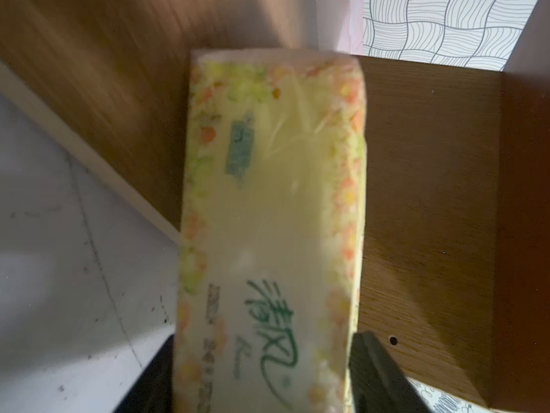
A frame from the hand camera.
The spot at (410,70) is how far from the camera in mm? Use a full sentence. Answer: The camera depth at the spot at (410,70) is 311 millimetres.
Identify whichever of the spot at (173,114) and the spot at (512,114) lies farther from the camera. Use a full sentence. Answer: In this photo, of the spot at (173,114) and the spot at (512,114), the more distant one is the spot at (512,114).
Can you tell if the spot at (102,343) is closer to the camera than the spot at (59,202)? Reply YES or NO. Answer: NO
